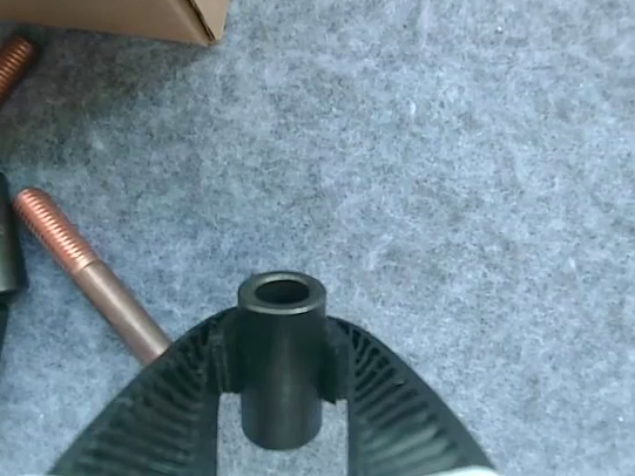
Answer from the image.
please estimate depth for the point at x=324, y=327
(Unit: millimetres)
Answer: Roughly 112 millimetres.
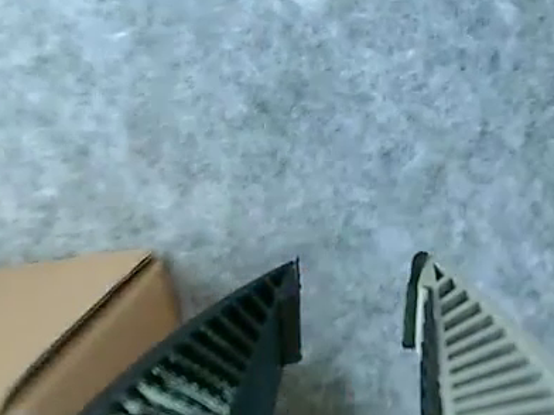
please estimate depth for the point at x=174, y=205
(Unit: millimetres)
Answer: Roughly 157 millimetres.
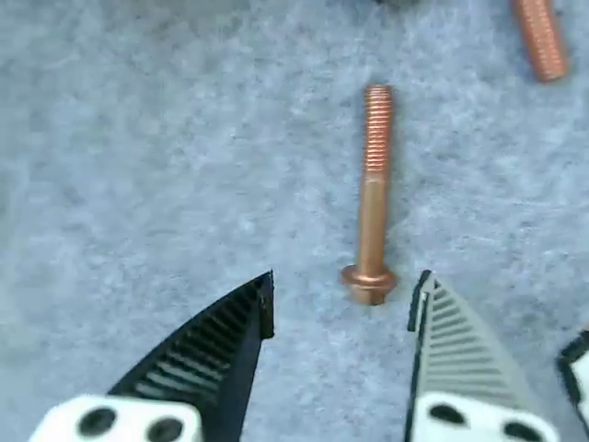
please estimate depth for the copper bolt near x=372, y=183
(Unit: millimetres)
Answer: Roughly 135 millimetres.
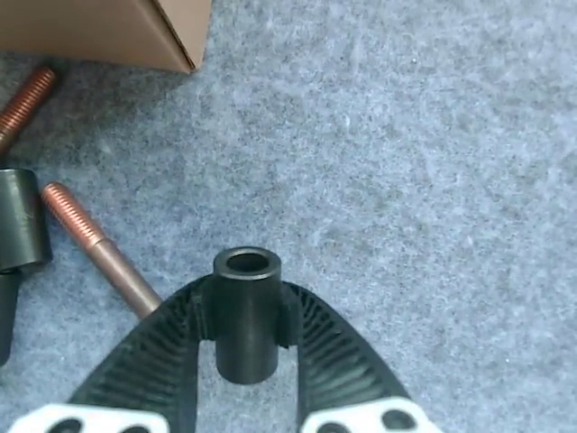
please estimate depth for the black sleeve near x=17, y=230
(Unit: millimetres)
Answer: Roughly 140 millimetres.
